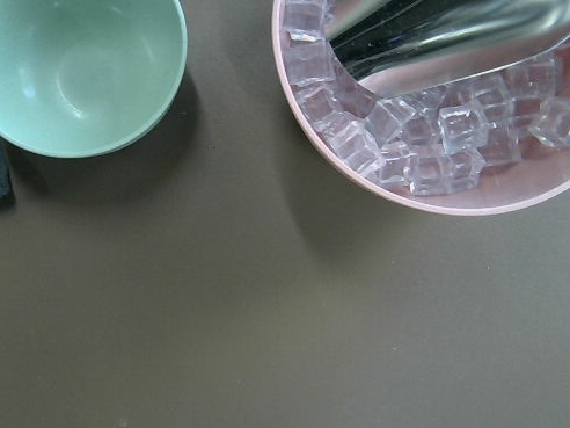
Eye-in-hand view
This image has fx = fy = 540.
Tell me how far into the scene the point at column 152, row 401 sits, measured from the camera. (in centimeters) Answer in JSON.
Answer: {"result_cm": 35.0}
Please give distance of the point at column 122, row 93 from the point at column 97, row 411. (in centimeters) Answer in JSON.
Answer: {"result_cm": 21.2}
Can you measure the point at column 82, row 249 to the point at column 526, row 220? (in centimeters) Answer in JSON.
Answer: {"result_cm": 30.4}
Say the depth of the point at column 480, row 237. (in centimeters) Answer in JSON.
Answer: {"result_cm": 37.6}
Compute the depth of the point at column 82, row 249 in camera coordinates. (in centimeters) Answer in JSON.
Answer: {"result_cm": 35.5}
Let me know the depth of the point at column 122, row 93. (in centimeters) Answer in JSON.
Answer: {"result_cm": 35.6}
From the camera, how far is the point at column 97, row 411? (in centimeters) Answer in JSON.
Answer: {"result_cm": 34.7}
